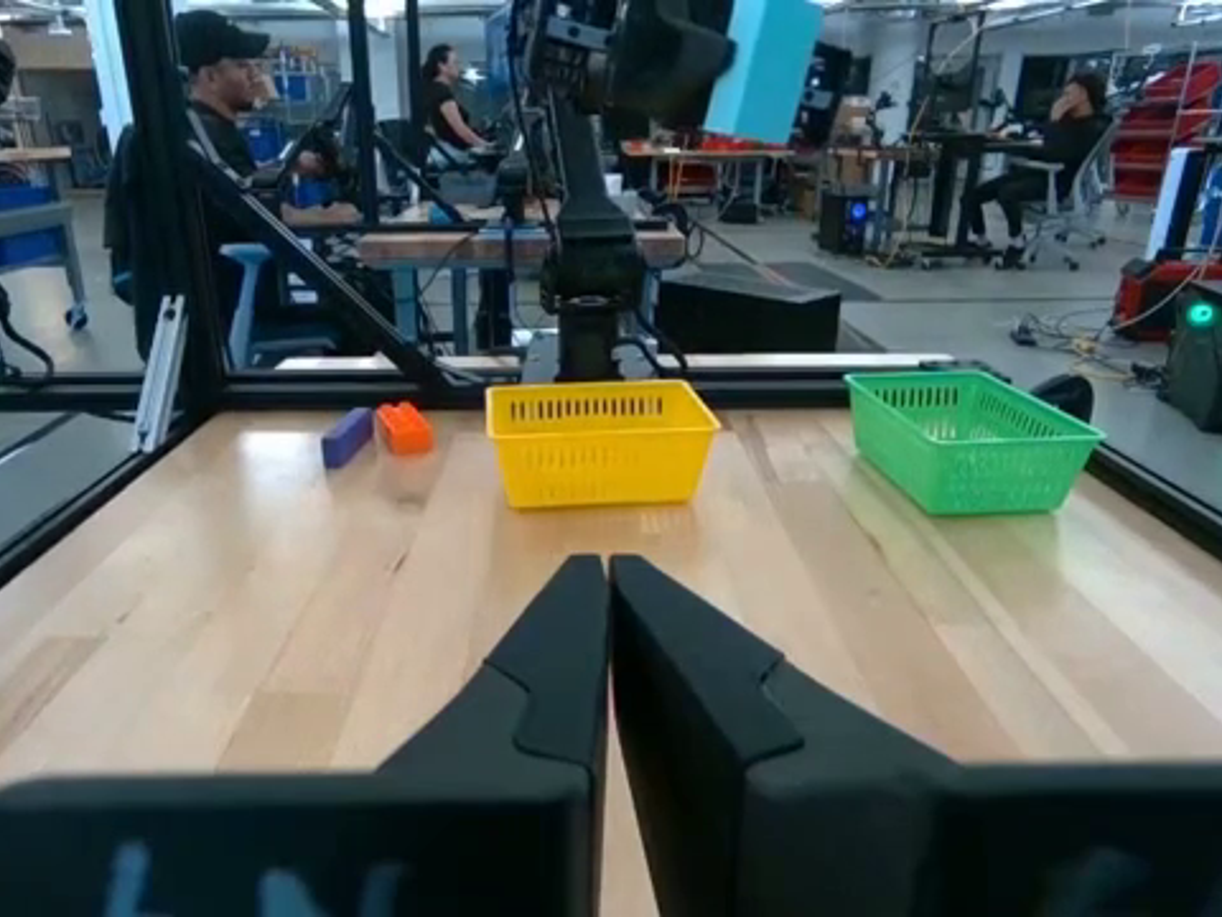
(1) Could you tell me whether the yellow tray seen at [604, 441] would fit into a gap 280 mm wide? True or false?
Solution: True.
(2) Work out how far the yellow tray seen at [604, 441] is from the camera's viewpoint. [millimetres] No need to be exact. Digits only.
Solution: 533
